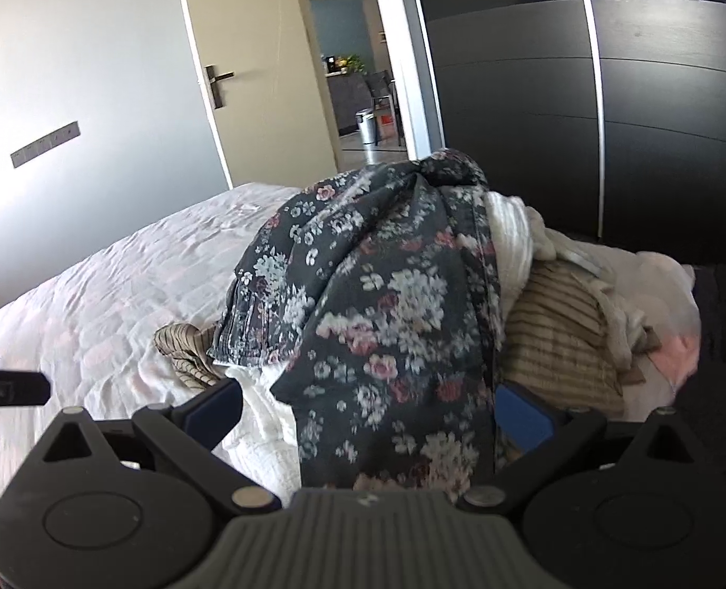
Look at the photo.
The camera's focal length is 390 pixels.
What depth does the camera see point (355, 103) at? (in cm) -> 434.3 cm
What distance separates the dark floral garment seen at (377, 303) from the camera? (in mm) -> 310 mm
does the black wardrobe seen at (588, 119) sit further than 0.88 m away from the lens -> yes
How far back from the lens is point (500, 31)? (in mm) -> 1279 mm
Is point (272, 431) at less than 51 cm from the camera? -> yes
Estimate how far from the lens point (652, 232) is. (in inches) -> 47.4 in
